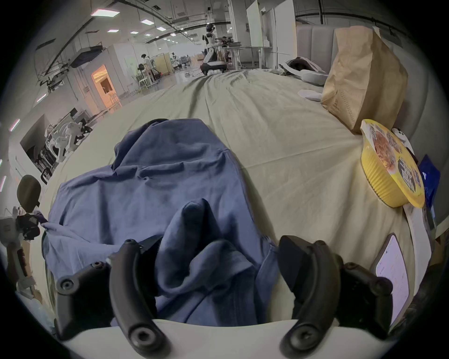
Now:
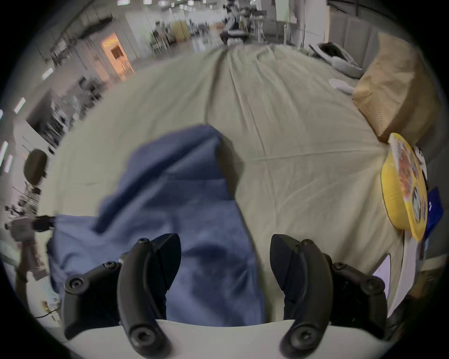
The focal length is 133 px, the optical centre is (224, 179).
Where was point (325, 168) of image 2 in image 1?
[299, 168]
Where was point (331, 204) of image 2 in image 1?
[310, 199]
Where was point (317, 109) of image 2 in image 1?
[286, 119]
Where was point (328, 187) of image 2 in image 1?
[304, 184]
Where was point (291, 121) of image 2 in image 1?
[262, 134]
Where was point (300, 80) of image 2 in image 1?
[270, 97]
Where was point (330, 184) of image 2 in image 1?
[306, 181]
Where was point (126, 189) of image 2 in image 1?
moved
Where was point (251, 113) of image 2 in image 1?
[225, 132]
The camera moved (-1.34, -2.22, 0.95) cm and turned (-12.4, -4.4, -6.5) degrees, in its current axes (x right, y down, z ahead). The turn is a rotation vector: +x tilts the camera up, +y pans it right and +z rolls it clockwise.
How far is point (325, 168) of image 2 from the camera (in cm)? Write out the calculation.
In image 1: (299, 168)
Lens distortion: too large to triangulate
Depth by eye ≈ 13.7 cm
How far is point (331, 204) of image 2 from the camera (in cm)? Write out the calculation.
In image 1: (310, 199)
Lens distortion: too large to triangulate
Depth by eye ≈ 11.9 cm
